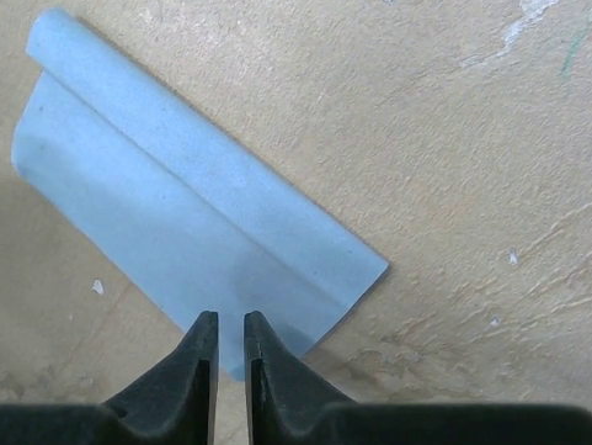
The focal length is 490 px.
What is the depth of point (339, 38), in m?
0.14
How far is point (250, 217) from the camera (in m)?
0.16
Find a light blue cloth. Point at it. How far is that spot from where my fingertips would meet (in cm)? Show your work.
Where the fingertips would meet: at (230, 321), depth ~ 15.0 cm
Light blue cloth: at (208, 232), depth ~ 16.7 cm
Forward = object depth - fingertip depth = 16.7 - 15.0 = 1.7 cm
Right of the fingertips ~ -0.8 cm
Down from the fingertips ~ -2.9 cm
Total distance = sqrt(forward**2 + right**2 + down**2) = sqrt(1.7**2 + (-0.8)**2 + (-2.9)**2) = 3.5 cm
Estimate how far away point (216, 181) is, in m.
0.16
